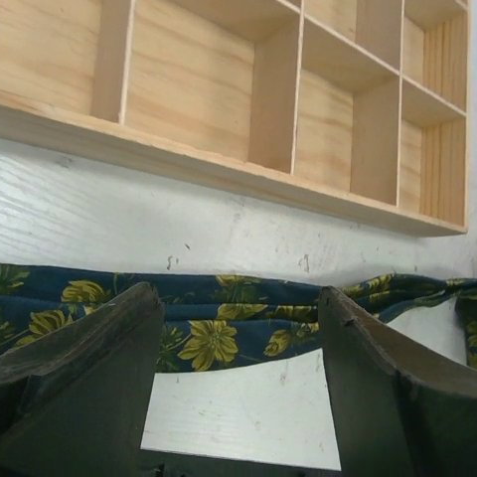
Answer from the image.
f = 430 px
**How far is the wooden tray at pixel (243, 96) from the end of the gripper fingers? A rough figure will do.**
Approximately 19 centimeters

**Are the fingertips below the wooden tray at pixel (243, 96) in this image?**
Yes

